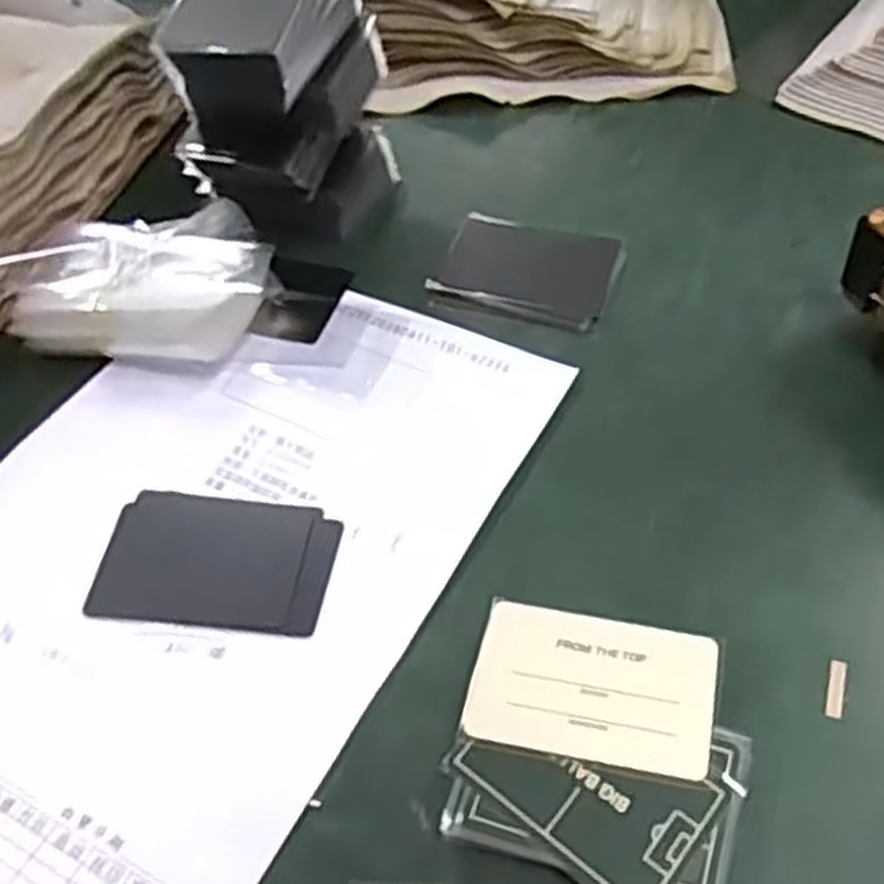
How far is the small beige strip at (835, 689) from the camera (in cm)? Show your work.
Edge pixels: (839, 660), (832, 719)
Real size ≈ 2.2 cm
Size in pixels = √((839 - 832)² + (719 - 660)²) = 59 px
Focal length ≈ 950 px
Distance = focal length × real size / size in pixels = 950 × 2.2 / 59 = 35.4 cm
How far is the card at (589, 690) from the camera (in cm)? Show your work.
Edge pixels: (473, 666), (715, 713)
Real size ≈ 8.8 cm
Size in pixels = √((715 - 473)² + (713 - 666)²) = 247 px
Distance = focal length × real size / size in pixels = 950 × 8.8 / 247 = 33.8 cm
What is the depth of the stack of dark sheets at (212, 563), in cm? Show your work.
Edge pixels: (105, 552), (331, 574)
Real size ≈ 9.4 cm
Size in pixels = √((331 - 105)² + (574 - 552)²) = 227 px
Distance = focal length × real size / size in pixels = 950 × 9.4 / 227 = 39.3 cm
